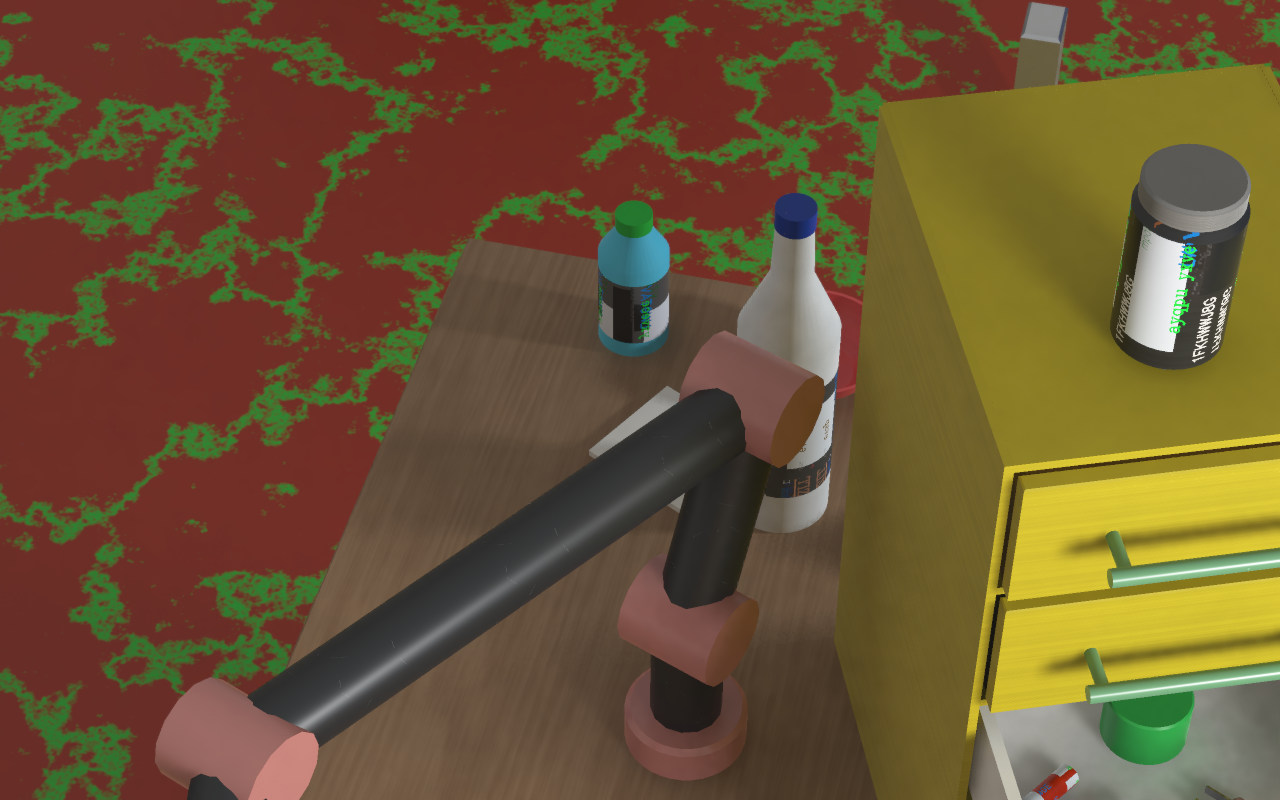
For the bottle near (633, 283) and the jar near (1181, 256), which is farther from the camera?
The bottle sits farther back.
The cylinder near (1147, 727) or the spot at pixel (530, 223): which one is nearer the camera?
The nearer one is the cylinder near (1147, 727).
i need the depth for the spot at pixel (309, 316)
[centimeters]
Roughly 349 cm.
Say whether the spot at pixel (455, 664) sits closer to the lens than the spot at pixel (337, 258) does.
yes
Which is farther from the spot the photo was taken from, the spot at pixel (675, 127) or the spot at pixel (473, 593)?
The more distant is the spot at pixel (675, 127).
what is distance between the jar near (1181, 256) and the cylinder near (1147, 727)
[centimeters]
I'd say 36 cm.
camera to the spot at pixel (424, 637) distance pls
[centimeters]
About 174 cm.
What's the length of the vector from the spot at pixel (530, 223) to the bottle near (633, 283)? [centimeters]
About 138 cm apart.
